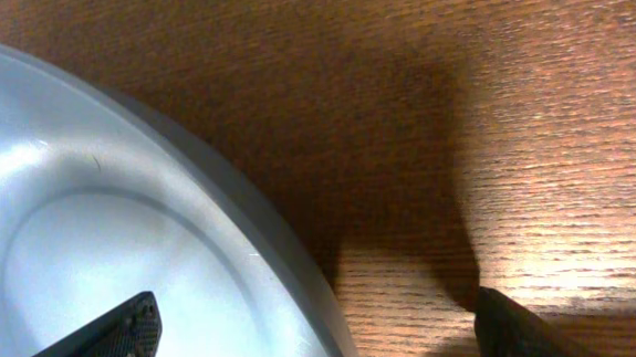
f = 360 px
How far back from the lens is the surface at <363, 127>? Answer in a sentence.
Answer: It's roughly 3.8 inches from the lens.
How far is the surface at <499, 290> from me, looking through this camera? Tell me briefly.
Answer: Close to 3.9 inches.
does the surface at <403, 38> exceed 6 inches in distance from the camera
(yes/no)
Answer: No.
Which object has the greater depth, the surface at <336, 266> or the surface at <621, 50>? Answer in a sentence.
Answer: The surface at <336, 266> is more distant.
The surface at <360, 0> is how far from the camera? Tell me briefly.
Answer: 3.6 inches, roughly.
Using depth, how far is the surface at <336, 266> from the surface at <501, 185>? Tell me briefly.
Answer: About 2.0 inches, straight-line.
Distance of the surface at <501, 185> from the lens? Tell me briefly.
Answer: 3.7 inches from the camera.
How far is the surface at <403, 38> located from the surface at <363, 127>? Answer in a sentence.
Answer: My estimate is 1.0 inches.
